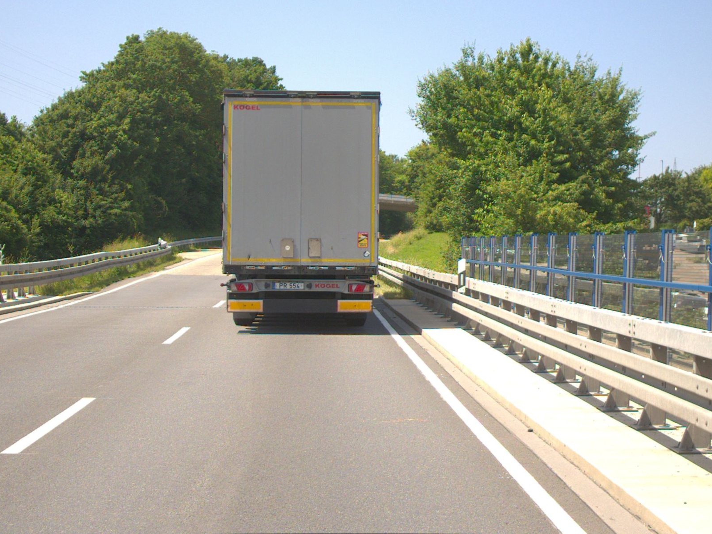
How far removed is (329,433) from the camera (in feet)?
40.0

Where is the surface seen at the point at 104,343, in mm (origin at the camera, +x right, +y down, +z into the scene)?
(-3681, 1106, 22258)

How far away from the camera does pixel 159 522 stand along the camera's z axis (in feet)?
26.7

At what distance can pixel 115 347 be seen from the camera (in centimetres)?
2130

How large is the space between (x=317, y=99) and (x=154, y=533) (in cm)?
1682

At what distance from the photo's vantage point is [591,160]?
54.9 m

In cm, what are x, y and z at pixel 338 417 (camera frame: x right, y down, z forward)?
(-15, 130, 1327)

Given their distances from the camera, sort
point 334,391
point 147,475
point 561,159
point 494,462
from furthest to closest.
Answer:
point 561,159
point 334,391
point 494,462
point 147,475

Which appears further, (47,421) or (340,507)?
(47,421)

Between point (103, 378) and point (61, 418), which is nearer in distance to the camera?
point (61, 418)

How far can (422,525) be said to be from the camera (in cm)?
821

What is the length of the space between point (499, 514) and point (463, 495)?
2.18ft

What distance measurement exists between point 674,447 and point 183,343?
41.8 feet

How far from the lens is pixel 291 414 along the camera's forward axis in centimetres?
1347

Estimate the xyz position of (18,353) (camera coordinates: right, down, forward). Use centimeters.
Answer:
(-445, 113, 2008)

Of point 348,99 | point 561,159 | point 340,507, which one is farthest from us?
point 561,159

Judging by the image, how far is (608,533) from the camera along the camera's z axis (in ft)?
26.0

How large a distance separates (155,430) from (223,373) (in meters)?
5.43

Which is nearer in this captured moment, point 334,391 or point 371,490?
point 371,490

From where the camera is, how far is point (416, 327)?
26.6m

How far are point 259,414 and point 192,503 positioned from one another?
467 cm

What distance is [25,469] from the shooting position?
33.2 feet

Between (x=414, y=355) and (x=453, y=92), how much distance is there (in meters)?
38.1
